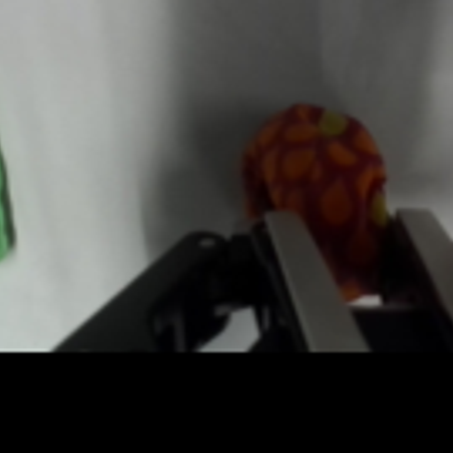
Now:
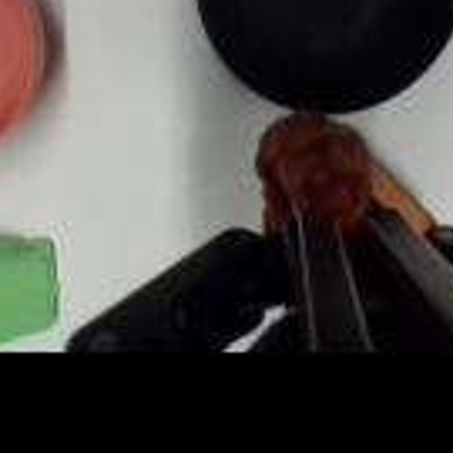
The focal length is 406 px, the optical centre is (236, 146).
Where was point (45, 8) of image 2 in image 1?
out of view
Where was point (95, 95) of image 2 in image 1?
out of view
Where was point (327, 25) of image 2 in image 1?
out of view
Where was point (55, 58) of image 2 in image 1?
out of view
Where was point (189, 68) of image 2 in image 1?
out of view
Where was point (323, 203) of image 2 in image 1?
on the gripper
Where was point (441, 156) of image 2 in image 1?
out of view
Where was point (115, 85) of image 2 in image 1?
out of view
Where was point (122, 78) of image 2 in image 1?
out of view
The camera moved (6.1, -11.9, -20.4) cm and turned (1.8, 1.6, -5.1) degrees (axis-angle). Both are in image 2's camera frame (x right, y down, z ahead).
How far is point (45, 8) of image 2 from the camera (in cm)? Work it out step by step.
In image 1: out of view, so can't triangulate
Depth ~ 32.3 cm
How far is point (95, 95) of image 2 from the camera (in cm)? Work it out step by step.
In image 1: out of view, so can't triangulate
Depth ~ 33.7 cm
